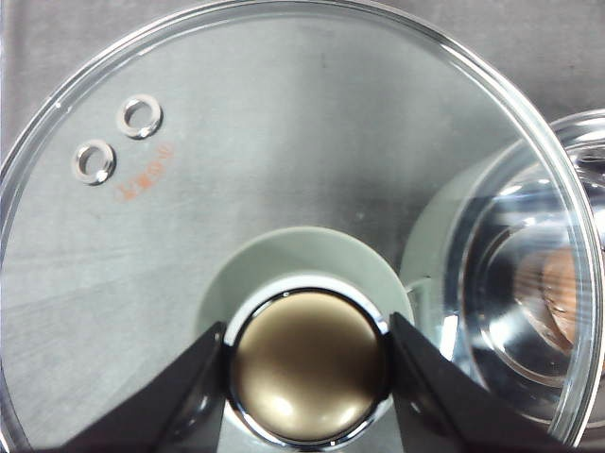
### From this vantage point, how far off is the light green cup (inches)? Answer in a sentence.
Along the camera's viewing axis, the light green cup is 4.6 inches out.

